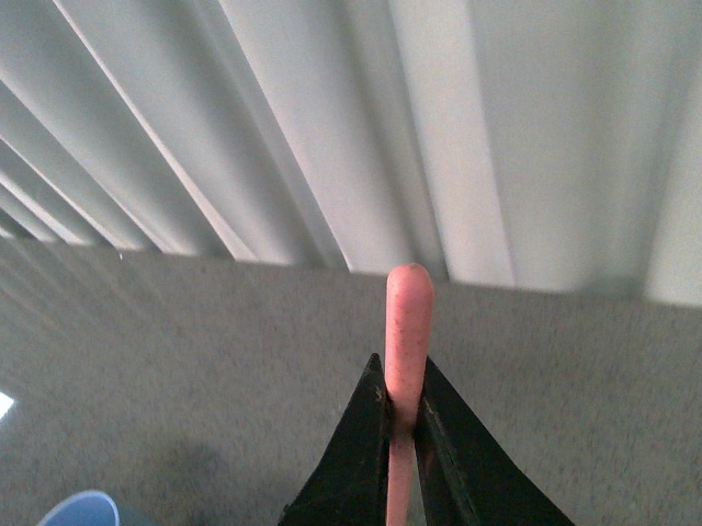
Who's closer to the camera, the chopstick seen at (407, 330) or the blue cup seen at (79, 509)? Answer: the chopstick
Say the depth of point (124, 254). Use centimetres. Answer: 90 centimetres
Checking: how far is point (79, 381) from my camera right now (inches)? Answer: 26 inches
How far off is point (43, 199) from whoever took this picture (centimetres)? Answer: 70 centimetres
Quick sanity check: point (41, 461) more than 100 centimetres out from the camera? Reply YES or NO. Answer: NO
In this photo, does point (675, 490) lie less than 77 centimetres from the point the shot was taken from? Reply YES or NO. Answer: YES
